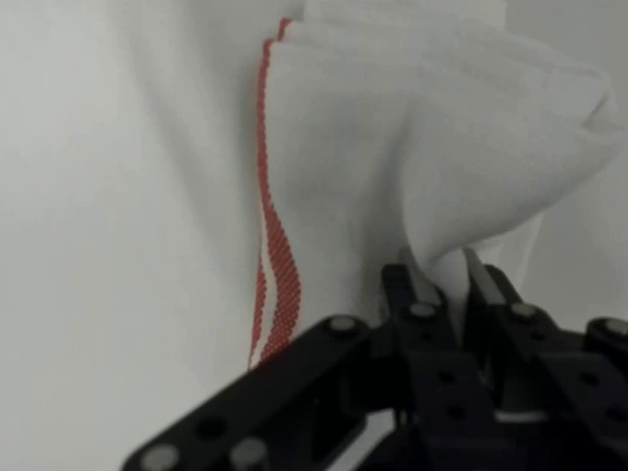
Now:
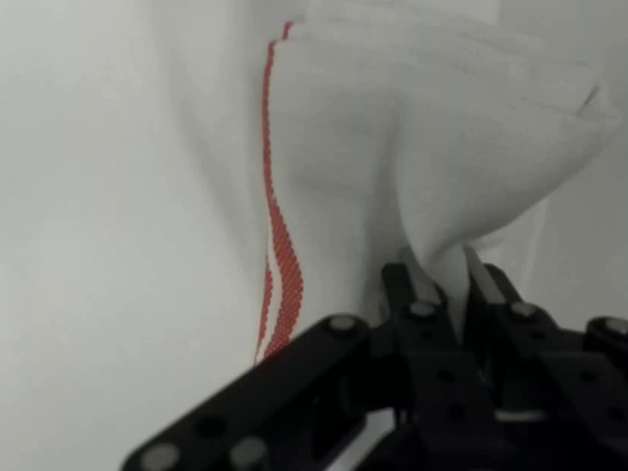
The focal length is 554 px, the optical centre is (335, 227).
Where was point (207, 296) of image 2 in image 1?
[196, 209]
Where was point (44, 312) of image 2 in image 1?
[9, 228]
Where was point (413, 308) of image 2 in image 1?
on the gripper
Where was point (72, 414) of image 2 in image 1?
[44, 339]
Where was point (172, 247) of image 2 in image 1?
[156, 155]
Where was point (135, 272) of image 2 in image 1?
[114, 183]
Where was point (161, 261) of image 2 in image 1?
[144, 171]
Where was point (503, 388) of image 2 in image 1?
on the gripper
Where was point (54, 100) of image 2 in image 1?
out of view
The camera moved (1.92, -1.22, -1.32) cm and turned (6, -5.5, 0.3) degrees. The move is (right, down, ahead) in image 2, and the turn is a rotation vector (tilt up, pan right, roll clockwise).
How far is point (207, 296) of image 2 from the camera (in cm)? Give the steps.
Match in image 1: (196, 209)
Lens distortion: small
Without the rotation = (196, 209) rotated by (-6, 5.5, -0.3) degrees = (251, 268)
Shift in x = 251 − 207 = 44 px
Pixels from centre = 251 − 335 = -84 px
Depth = (focal length × move right − pixels from centre × move ahead) ÷ shift = (554 × 1.92 − (-84) × (-1.32)) ÷ 44 = (1063.68 − 110.88) ÷ 44 = 952.8 ÷ 44 = 21.7 cm
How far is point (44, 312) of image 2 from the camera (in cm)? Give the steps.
Match in image 1: (9, 228)
Lens distortion: small
Without the rotation = (9, 228) rotated by (-6, 5.5, -0.3) degrees = (76, 286)
Shift in x = 76 − 44 = 32 px
Pixels from centre = 76 − 335 = -259 px
Depth = (focal length × move right − pixels from centre × move ahead) ÷ shift = (554 × 1.92 − (-259) × (-1.32)) ÷ 32 = (1063.68 − 341.88) ÷ 32 = 721.8 ÷ 32 = 22.6 cm
